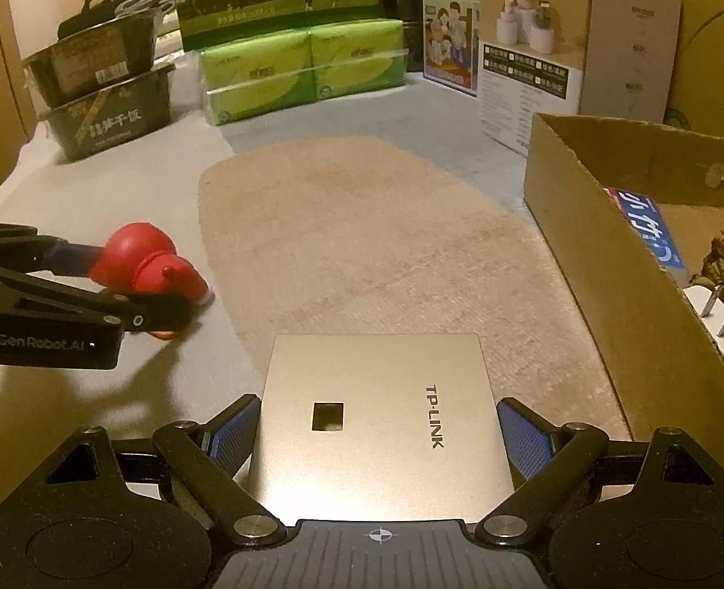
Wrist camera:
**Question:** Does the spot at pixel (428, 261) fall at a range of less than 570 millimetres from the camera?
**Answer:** yes

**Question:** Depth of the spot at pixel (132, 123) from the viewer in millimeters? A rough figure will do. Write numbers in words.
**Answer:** four hundred seventy-four millimetres

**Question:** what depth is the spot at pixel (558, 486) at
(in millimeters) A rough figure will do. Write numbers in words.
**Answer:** sixty-five millimetres

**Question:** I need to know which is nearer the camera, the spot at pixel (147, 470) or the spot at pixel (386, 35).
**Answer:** the spot at pixel (147, 470)

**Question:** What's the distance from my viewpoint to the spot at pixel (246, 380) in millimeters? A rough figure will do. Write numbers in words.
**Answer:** one hundred eighty-one millimetres

